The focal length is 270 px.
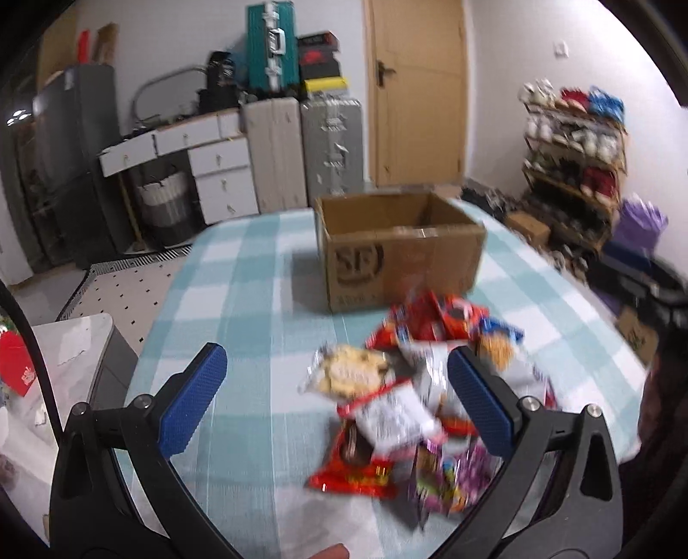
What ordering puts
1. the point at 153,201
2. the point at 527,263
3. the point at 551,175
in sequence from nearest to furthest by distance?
the point at 527,263 → the point at 551,175 → the point at 153,201

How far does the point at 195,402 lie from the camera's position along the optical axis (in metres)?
0.072

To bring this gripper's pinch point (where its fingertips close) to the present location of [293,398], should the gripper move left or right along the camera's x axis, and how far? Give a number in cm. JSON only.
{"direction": "left", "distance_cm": 4.5}

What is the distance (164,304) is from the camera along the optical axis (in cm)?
37.4

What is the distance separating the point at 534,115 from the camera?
3.496 ft

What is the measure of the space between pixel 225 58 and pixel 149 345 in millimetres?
1703

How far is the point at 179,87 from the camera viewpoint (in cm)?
133.2

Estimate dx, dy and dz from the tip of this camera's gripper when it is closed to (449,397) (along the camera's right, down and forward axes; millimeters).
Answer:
(95, 73, 60)

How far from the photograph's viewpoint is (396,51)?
1.548 meters

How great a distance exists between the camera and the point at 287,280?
419 millimetres

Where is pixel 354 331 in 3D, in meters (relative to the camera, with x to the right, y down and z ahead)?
(0.021, 0.076, 0.325)

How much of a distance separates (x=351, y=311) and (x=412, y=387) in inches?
5.86

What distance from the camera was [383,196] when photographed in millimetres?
420

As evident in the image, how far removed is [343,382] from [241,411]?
0.111 m

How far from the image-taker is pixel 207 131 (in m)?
1.242

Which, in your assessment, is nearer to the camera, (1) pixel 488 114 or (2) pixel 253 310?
(2) pixel 253 310

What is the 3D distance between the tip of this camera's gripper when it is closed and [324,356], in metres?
0.171

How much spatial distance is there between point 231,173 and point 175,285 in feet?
3.986

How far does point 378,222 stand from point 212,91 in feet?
4.899

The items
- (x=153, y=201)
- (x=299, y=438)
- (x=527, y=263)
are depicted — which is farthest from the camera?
(x=153, y=201)

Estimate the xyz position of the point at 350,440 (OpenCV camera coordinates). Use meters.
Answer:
(0.011, 0.143, 0.190)

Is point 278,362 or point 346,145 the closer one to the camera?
point 278,362

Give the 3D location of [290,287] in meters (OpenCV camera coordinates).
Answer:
(-0.072, 0.026, 0.403)

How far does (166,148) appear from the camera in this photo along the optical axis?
1.216 meters

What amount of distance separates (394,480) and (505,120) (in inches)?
97.98

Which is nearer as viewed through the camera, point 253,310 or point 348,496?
point 348,496

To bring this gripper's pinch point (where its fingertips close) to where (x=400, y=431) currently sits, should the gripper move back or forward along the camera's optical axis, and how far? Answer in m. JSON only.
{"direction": "forward", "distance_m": 0.036}
